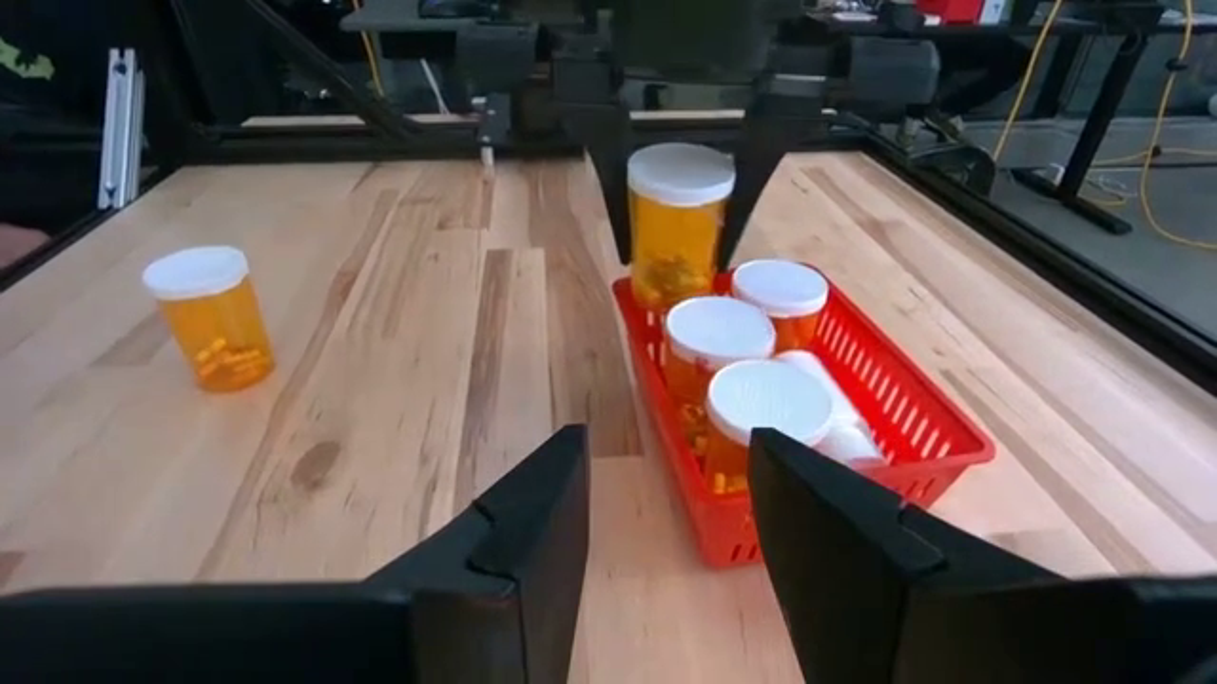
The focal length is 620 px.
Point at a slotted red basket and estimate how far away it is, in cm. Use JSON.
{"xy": [932, 443], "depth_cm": 24.0}
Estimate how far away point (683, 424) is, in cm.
24.4
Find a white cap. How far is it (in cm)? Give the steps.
Position in the image: (681, 173)
Endpoints: (628, 174), (734, 174)
Apparent span = 734 - 628 = 106 px
Physical span ≈ 4.4 cm
Depth = focal length · physical span / apparent span = 620 · 4.4 / 106 = 25.7 cm
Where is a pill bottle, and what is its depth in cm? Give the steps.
Position in the image: (196, 278)
Endpoints: (185, 251), (250, 382)
Apparent span = √((250 - 185)² + (382 - 251)²) = 146 px
Physical span ≈ 7.4 cm
Depth = focal length · physical span / apparent span = 620 · 7.4 / 146 = 31.4 cm
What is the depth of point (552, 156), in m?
0.658
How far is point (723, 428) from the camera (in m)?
0.219
